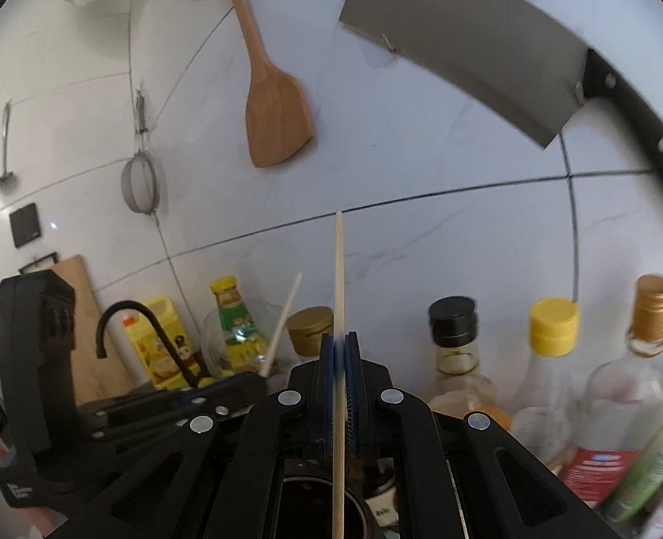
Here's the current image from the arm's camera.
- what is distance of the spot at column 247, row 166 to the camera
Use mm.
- About 307 mm
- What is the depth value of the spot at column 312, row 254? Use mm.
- About 294 mm
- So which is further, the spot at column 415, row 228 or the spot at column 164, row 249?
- The spot at column 164, row 249
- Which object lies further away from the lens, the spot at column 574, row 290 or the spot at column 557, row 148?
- The spot at column 574, row 290
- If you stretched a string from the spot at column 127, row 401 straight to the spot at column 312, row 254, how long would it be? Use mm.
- About 220 mm
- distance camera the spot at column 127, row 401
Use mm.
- About 136 mm
